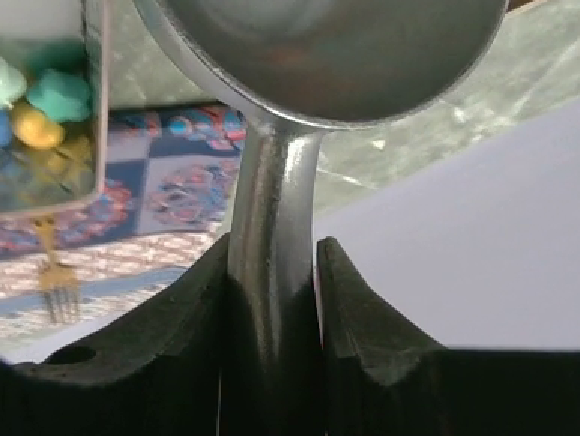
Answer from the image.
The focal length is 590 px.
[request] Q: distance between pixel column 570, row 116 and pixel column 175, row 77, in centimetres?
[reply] Around 33.4cm.
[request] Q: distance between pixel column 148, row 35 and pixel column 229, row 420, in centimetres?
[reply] Around 17.5cm.
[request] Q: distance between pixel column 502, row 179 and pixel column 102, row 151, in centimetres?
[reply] Around 35.4cm.
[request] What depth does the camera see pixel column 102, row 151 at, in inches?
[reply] Around 8.9in.
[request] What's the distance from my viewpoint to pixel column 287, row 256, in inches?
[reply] Around 4.6in.
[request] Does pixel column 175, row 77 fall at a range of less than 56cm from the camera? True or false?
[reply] True.
